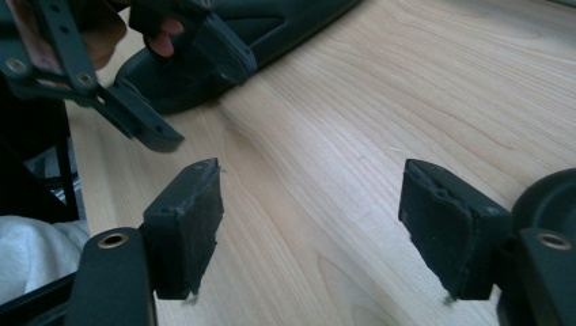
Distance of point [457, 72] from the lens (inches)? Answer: 8.4in.
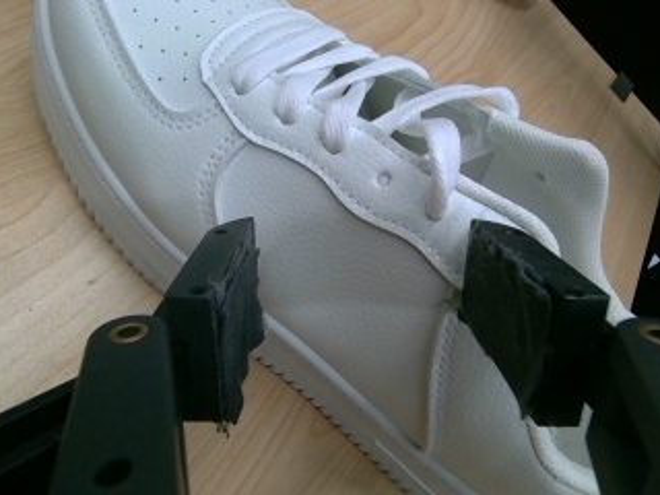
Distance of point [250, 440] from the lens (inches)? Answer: 6.1in.
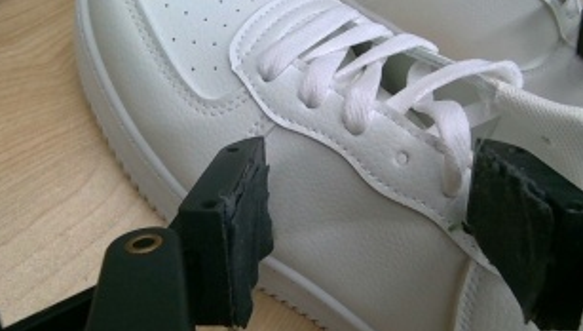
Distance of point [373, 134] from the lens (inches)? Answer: 4.7in.
